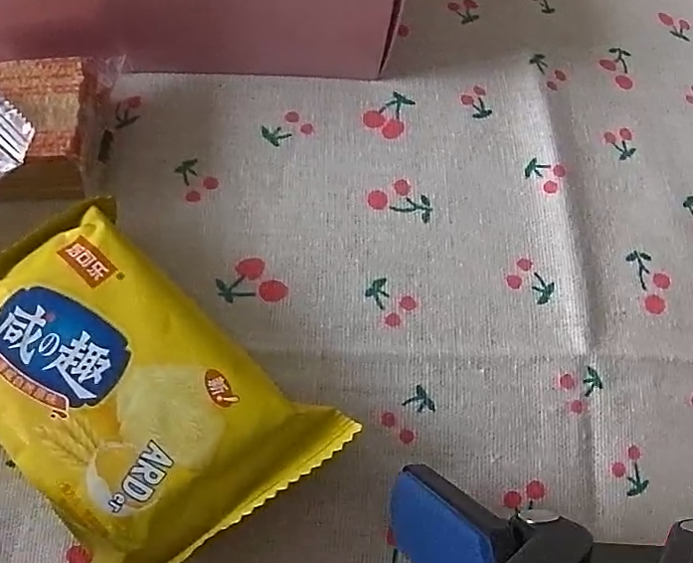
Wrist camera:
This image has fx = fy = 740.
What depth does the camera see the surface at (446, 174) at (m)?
Estimated at 0.205 metres.

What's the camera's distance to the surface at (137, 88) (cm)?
20.8 centimetres from the camera.

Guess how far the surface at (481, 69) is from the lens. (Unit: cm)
About 22.4 centimetres from the camera.

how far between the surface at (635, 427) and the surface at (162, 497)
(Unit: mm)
About 117 millimetres.

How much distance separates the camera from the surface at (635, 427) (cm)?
Somewhere near 17.8 centimetres.

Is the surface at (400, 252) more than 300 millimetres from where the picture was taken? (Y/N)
N

